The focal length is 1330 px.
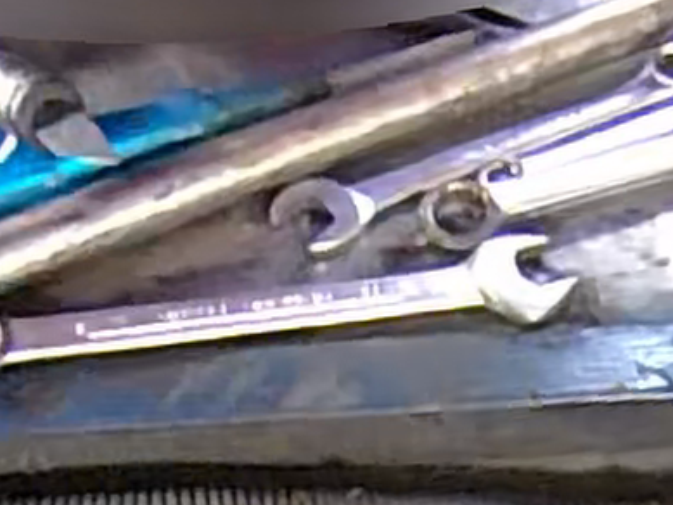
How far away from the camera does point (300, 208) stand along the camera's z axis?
381 mm

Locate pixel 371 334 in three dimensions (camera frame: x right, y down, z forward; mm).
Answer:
(9, 22, 353)

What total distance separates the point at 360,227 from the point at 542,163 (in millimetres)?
59

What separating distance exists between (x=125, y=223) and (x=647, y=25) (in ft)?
0.578

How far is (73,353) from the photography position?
0.343 m

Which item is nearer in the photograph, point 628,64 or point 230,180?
point 230,180

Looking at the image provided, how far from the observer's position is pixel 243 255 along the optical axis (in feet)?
1.226

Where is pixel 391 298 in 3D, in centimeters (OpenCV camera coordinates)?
(1.5, 1.2, 35.9)

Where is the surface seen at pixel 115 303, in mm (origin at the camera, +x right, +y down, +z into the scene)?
(-60, 14, 360)

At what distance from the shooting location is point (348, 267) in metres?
0.374

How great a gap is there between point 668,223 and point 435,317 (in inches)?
3.04

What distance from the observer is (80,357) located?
34.4cm

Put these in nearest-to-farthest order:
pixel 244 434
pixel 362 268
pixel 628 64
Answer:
pixel 244 434
pixel 362 268
pixel 628 64

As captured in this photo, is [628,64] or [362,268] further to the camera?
[628,64]

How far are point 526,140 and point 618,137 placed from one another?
1.18 inches

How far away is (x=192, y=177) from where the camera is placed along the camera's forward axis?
36.5cm

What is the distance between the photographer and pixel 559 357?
0.344 metres

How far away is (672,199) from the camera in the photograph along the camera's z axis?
389mm

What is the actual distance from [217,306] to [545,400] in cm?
9.0

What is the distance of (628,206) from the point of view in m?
0.386

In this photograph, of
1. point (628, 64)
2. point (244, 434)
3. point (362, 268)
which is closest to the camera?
point (244, 434)

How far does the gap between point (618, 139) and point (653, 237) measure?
0.040 meters
